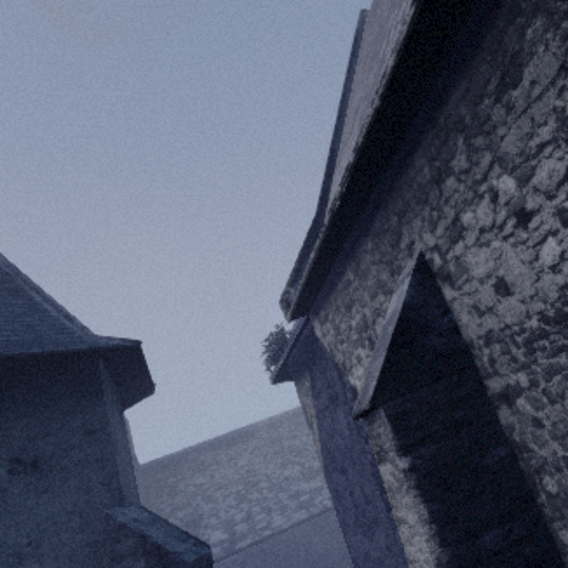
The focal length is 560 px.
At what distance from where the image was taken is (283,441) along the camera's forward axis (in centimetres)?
3843

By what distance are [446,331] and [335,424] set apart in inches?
317

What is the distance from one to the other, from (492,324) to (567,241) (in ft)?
4.23

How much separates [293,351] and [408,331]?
9.93 m

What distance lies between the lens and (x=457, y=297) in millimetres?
4981

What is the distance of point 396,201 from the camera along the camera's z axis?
5.60 meters

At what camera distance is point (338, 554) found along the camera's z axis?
32.4m

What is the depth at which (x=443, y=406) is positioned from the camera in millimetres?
4894

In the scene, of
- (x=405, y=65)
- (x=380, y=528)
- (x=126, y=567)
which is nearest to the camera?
(x=405, y=65)

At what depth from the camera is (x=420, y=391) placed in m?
4.91

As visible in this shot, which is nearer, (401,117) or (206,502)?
(401,117)

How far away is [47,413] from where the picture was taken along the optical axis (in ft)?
29.1

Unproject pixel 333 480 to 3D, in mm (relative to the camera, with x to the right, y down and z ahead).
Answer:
(1299, 4499, 14181)

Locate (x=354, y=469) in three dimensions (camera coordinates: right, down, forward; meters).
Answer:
(1.55, 3.70, 12.21)

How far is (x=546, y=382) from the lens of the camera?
13.5ft

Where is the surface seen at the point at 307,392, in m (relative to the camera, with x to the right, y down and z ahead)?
(0.69, 2.57, 14.54)

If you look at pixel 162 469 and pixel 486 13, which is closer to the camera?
pixel 486 13

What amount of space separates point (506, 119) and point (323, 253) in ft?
13.0

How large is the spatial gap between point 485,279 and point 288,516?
31.1 m

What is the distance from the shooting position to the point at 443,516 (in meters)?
4.61

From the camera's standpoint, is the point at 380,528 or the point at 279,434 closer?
the point at 380,528

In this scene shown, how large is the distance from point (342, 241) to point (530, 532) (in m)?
3.83

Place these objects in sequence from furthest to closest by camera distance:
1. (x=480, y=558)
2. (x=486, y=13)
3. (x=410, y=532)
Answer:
1. (x=410, y=532)
2. (x=480, y=558)
3. (x=486, y=13)
